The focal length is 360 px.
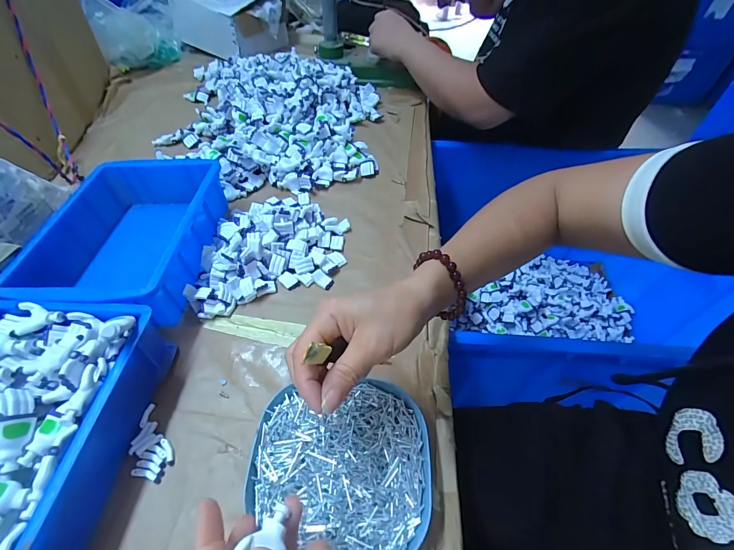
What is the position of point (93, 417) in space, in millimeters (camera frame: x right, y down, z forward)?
(-215, 112, 266)

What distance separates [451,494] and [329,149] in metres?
0.531

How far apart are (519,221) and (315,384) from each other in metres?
0.234

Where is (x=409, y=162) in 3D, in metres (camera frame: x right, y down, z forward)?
(0.073, -0.200, 0.642)

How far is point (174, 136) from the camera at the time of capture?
708mm

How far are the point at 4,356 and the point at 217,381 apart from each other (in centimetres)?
18.6

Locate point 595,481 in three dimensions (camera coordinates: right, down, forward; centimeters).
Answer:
(23.1, 21.0, 37.1)

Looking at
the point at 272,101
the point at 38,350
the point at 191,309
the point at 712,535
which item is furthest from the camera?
the point at 272,101

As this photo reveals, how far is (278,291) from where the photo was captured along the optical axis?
442mm

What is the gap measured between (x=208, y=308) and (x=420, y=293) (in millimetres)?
268

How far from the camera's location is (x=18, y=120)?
1.929 ft

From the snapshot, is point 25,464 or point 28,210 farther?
point 28,210

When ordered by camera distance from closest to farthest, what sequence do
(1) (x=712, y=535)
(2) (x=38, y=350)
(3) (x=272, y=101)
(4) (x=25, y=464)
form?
(1) (x=712, y=535) < (4) (x=25, y=464) < (2) (x=38, y=350) < (3) (x=272, y=101)

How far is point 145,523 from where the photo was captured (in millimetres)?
280

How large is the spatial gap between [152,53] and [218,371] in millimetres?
1165

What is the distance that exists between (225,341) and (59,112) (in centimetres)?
67.8

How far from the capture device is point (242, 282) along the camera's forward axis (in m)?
0.428

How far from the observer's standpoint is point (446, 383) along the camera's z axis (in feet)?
1.209

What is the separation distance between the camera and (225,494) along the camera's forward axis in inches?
11.51

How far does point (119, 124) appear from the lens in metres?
0.855

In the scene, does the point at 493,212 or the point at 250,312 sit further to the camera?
the point at 250,312

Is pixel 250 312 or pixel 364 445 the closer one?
pixel 364 445

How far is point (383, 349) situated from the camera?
23.5 centimetres
